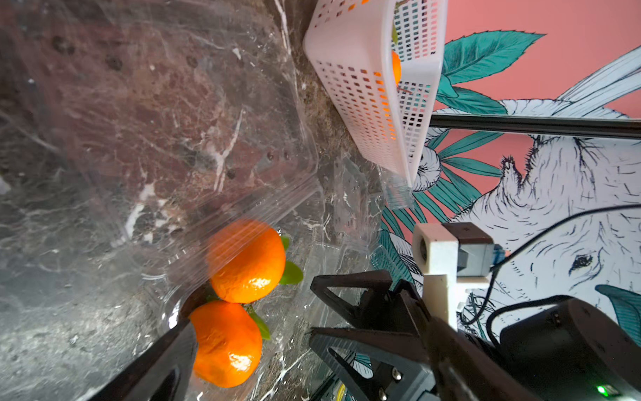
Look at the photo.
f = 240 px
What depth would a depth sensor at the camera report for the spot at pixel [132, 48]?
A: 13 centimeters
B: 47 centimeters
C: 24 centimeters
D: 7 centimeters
A
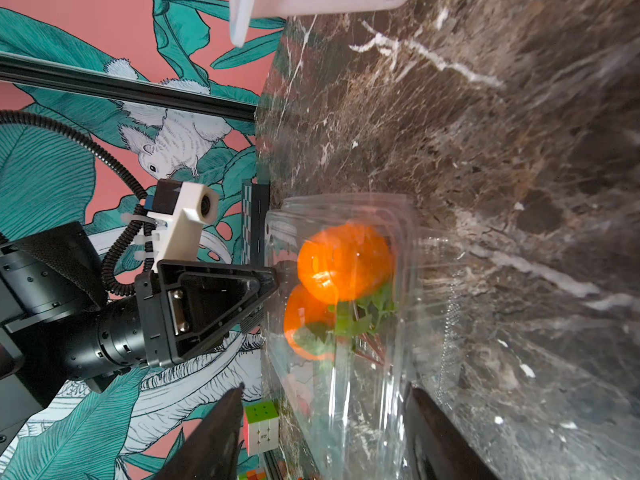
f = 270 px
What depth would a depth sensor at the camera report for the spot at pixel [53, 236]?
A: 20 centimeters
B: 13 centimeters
A
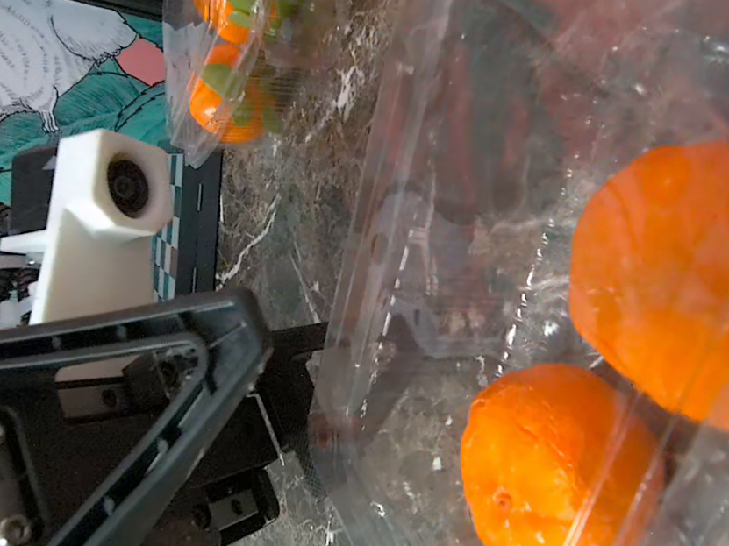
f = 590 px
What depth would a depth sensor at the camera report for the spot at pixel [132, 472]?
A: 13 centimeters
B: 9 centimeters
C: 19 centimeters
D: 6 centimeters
A
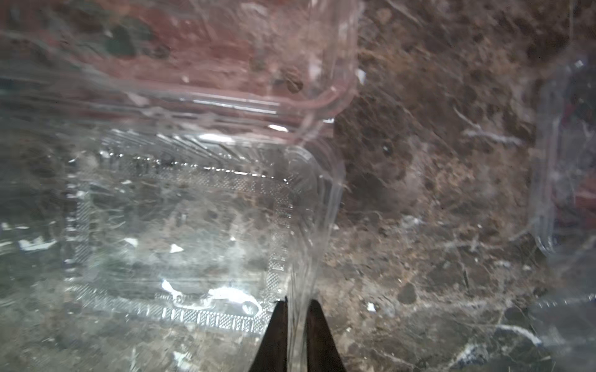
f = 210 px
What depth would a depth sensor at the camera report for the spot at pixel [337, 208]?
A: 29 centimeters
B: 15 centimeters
B
